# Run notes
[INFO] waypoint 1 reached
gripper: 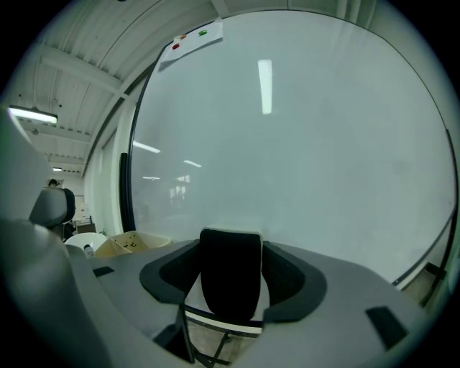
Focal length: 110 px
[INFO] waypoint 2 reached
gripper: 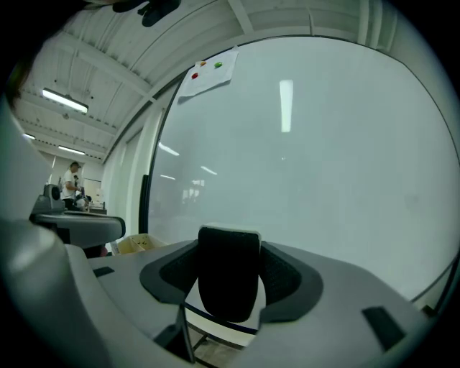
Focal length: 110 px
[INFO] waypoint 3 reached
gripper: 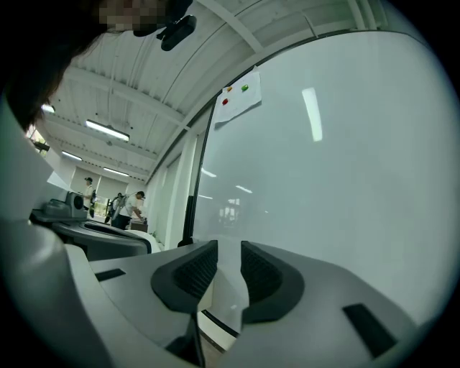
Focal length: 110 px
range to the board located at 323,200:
11.5 cm
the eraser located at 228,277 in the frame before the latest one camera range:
8.6 cm
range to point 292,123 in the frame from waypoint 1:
9.3 cm
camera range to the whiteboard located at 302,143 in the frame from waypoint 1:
9.1 cm
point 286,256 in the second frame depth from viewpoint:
6.7 cm
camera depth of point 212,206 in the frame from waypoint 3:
26.3 cm
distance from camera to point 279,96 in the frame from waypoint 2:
15.6 cm
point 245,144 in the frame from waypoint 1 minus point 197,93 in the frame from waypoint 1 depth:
-2.3 cm
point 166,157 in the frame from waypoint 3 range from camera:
280.3 cm
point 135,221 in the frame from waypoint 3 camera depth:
239.3 cm
